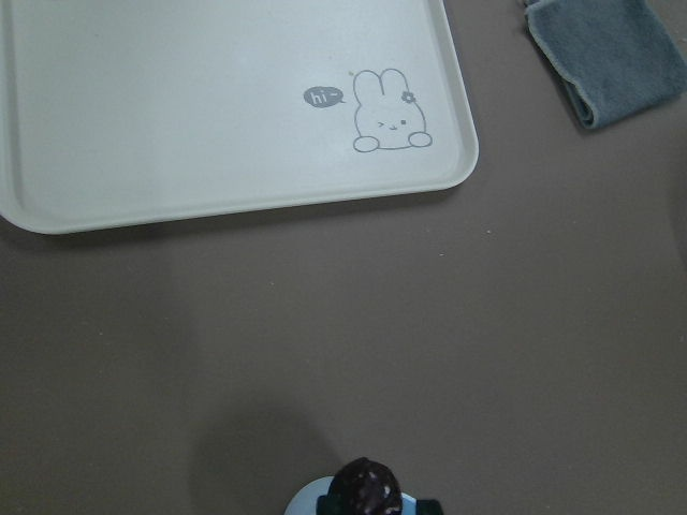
1. Does the gap between the lens and pixel (191, 357) exceed 10 cm?
yes
2. What depth would a depth sensor at the camera report for pixel (258, 335) (cm)? A rough figure will do. Tell me briefly.
About 30 cm from the camera.
3. Going by depth from the camera, is pixel (221, 387) the nearer one relative to pixel (529, 336)?
yes
4. Tell me the distance from the viewpoint to pixel (389, 348). (Unit: cm) A rough figure will do. Answer in a sentence.
That's 32 cm.
5. For pixel (302, 459) and pixel (657, 203), which is farther from the camera? Tell me briefly.
Probably pixel (657, 203).
6. If you stretched a string from pixel (258, 335) straight to pixel (657, 203), how long would it be (cm)? A rough figure will do. Answer in a sentence.
I'd say 33 cm.
7. In the actual world, pixel (191, 357) is how far from pixel (389, 348) (cm)? A rough figure will do. Tell me briefly.
roughly 12 cm
8. If you measured straight from pixel (302, 459) to pixel (221, 387) with a ruler, what would you get (cm)? A rough figure will do. Answer in a sentence.
That's roughly 6 cm.
